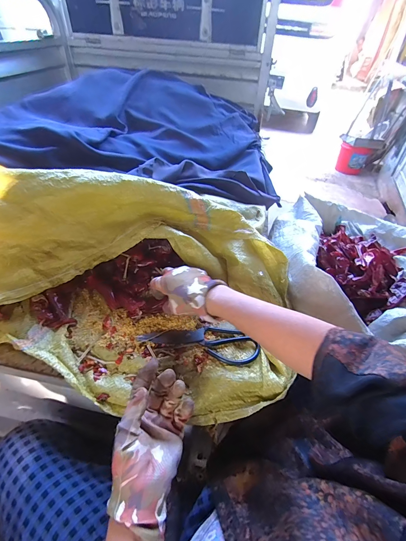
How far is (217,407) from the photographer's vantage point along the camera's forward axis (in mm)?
401

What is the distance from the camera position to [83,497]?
35.2 cm

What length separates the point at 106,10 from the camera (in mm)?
1130

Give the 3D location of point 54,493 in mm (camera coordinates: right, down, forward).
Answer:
(-189, 284, 346)

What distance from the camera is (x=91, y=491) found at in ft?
1.19

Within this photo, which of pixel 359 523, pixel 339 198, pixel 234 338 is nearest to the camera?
pixel 359 523

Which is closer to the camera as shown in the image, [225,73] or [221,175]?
[221,175]

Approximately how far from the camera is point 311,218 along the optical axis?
69.5 centimetres

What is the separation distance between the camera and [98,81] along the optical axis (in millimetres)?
856

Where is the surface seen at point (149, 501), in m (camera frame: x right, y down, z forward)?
(-0.054, 0.235, 0.277)

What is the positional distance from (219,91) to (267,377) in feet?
4.24

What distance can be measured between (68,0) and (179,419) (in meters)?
1.62

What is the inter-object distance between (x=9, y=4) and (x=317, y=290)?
2.08 meters

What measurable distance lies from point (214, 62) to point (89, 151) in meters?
0.92

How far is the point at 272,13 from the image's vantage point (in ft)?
3.29

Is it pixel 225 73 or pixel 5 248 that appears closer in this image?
pixel 5 248

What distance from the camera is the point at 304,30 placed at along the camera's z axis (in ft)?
6.89

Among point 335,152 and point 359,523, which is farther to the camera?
point 335,152

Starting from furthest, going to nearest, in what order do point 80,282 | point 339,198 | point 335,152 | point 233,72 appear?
point 335,152 > point 339,198 > point 233,72 > point 80,282

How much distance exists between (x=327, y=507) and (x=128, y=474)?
189mm

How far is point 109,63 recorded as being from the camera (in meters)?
1.26

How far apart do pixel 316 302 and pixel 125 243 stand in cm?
35.4

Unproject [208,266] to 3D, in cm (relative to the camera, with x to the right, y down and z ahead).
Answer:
(1.0, -0.8, 50.3)
